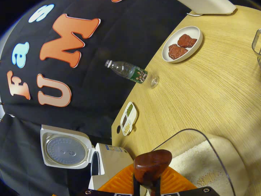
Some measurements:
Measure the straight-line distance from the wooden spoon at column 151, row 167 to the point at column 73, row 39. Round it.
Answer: The distance is about 73 cm.
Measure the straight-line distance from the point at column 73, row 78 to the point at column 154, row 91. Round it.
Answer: The distance is about 53 cm.
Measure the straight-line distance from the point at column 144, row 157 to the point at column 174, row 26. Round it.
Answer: The distance is about 74 cm.
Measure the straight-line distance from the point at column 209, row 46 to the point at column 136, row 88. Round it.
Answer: The distance is about 49 cm.
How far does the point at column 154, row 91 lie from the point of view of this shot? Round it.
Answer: The depth is 48 cm.
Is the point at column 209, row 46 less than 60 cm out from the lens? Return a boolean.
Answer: true
